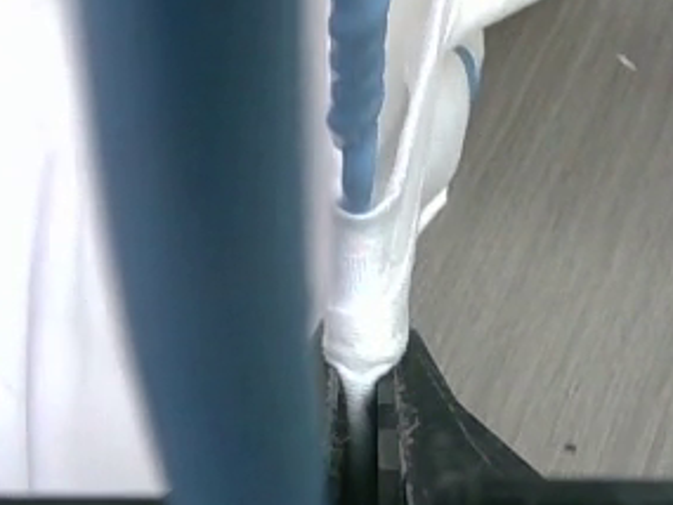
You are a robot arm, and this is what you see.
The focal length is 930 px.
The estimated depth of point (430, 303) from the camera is 36.3 centimeters.
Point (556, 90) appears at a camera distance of 39.5 centimeters.
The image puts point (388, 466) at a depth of 9.0 centimeters.
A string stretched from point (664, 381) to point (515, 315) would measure 6.3 centimeters.
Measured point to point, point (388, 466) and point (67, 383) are 24.6 centimeters apart.
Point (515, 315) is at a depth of 36.1 centimeters.
